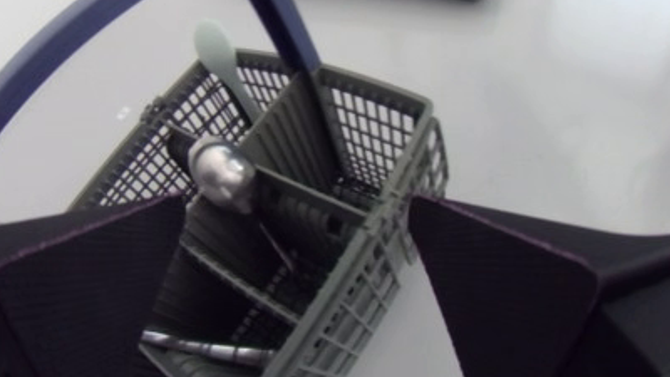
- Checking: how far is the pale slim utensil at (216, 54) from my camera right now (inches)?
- Around 8.2 in
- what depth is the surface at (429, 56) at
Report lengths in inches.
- Around 13.4 in
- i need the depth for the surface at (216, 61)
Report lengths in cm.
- Around 21.2 cm
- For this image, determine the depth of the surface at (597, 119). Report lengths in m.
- Around 0.265 m
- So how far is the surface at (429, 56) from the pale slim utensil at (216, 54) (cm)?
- Around 21.4 cm
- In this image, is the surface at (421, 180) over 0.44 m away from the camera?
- No
